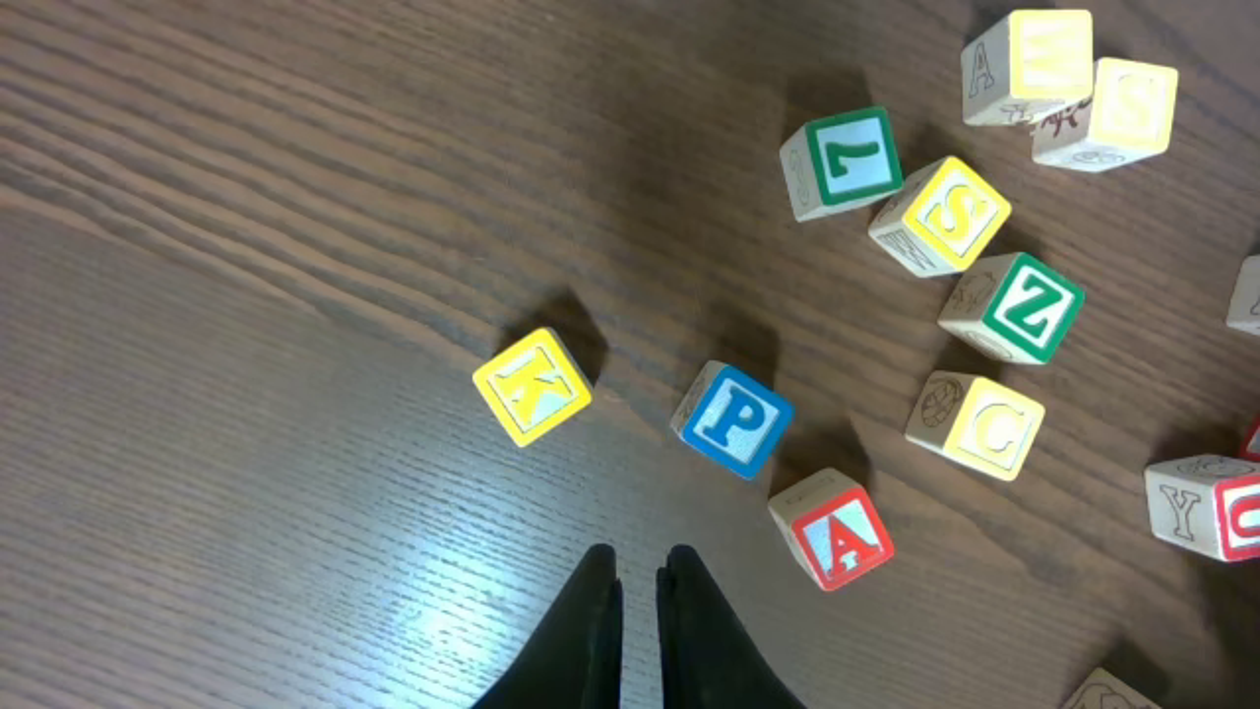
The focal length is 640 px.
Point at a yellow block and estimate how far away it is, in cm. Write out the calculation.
Position in the image: (995, 430)
Opposite edges: (976, 470), (1011, 391)
Size in the image = sqrt((1011 - 976)**2 + (470 - 391)**2) = 86 px
Actual size ~ 3.1 cm
Distance from the camera = focal length * actual size / size in the image = 640 * 3.1 / 86 = 23.1 cm
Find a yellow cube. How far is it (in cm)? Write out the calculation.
Position in the image: (532, 383)
Opposite edges: (493, 413), (572, 360)
Size in the image = sqrt((572 - 493)**2 + (413 - 360)**2) = 95 px
Actual size ~ 3.2 cm
Distance from the camera = focal length * actual size / size in the image = 640 * 3.2 / 95 = 21.6 cm
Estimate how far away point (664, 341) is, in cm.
24.7
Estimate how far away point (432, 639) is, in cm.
24.6
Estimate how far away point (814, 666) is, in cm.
25.6
